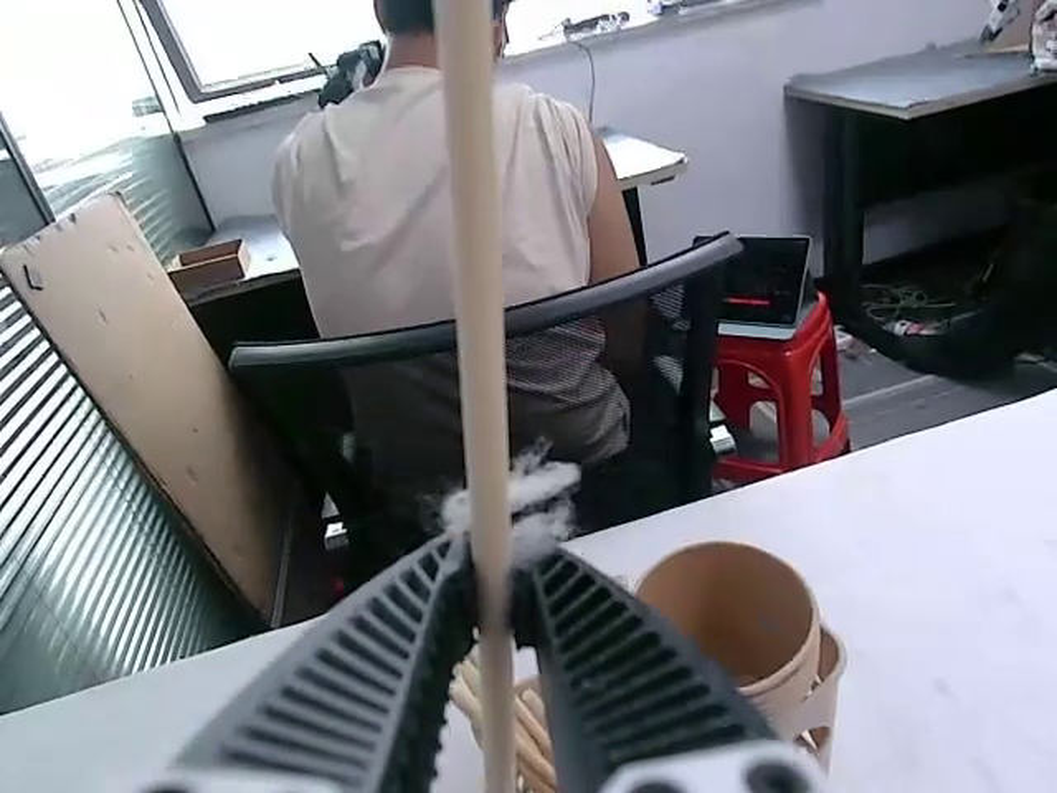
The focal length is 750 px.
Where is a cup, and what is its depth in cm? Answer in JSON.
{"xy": [735, 615], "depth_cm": 36.2}
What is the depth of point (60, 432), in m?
0.991
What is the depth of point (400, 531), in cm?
92.3
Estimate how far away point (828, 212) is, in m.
2.380
